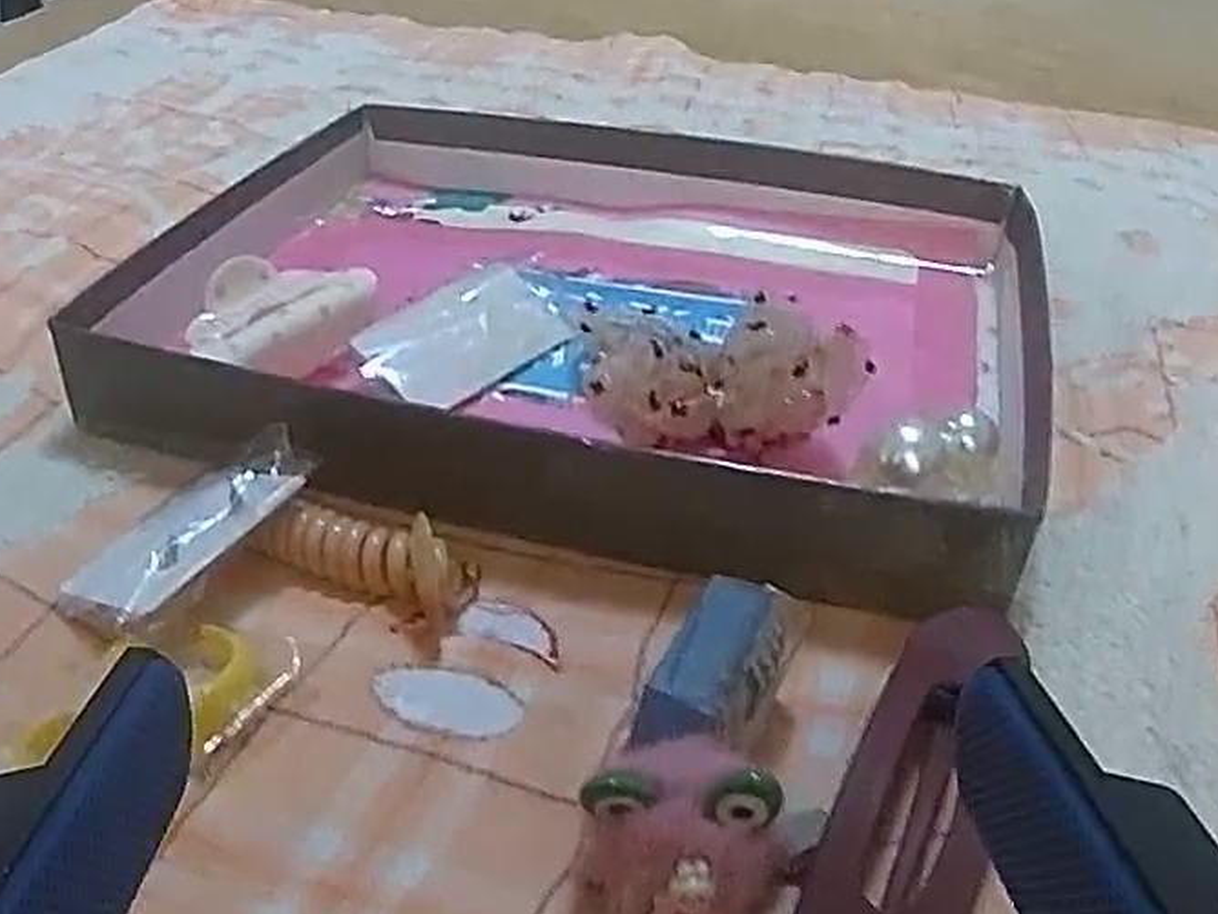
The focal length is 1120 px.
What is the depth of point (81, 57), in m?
0.72
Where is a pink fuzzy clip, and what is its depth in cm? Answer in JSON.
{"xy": [681, 834], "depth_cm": 19.0}
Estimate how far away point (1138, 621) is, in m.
0.27
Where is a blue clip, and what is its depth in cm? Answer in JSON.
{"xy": [726, 652], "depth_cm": 22.6}
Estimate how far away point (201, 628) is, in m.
0.26
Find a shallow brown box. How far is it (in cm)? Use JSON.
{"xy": [549, 478], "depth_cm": 29.1}
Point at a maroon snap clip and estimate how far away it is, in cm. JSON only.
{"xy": [905, 867], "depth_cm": 19.1}
